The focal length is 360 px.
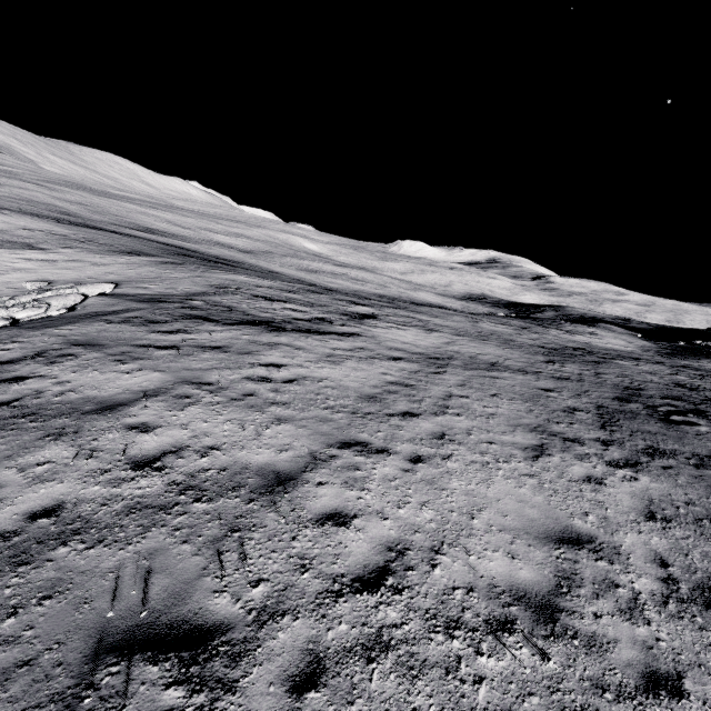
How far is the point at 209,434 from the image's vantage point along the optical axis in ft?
22.3

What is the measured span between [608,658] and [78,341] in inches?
511

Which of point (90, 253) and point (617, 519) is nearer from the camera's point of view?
point (617, 519)

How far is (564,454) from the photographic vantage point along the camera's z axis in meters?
8.38

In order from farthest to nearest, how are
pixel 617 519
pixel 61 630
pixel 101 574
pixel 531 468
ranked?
pixel 531 468 → pixel 617 519 → pixel 101 574 → pixel 61 630

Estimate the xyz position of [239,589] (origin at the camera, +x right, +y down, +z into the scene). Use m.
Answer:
(-1.33, 2.69, 4.09)

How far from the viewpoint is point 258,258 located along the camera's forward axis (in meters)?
69.1

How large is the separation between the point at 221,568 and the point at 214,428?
3.15 meters

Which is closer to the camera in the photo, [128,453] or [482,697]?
[482,697]

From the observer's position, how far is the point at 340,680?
3457 millimetres

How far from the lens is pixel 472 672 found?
12.2ft

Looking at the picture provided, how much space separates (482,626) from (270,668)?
2.45 meters

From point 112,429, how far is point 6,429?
1.91m

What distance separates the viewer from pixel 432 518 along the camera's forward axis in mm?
5664

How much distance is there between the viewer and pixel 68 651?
11.0ft

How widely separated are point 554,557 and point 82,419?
857 cm

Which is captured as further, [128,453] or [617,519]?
[617,519]

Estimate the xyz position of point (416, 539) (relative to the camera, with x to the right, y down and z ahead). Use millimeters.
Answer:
(888, 2697, 5215)

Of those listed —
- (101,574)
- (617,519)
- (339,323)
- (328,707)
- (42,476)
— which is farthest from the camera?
(339,323)

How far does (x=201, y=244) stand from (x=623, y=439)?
223 ft

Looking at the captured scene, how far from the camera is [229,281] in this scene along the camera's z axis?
2083cm

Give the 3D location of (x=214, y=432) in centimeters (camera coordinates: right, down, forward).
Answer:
(-271, 149, 687)

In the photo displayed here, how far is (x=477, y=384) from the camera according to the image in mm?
12164
